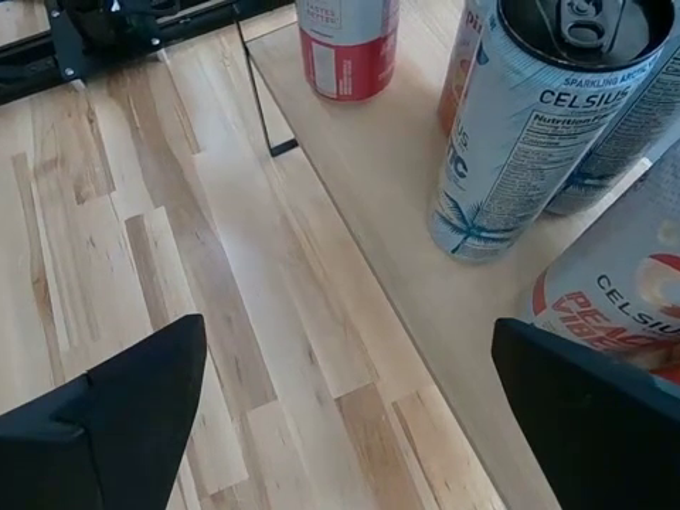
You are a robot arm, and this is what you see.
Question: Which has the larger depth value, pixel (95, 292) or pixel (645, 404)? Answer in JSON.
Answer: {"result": "pixel (95, 292)"}

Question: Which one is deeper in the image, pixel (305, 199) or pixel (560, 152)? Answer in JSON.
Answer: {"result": "pixel (305, 199)"}

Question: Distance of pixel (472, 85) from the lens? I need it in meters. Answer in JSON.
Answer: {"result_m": 0.181}

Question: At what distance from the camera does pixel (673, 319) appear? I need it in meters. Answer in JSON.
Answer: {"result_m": 0.161}

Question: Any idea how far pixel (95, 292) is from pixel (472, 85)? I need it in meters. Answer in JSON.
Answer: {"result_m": 0.404}

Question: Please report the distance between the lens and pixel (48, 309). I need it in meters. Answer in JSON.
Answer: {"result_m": 0.433}

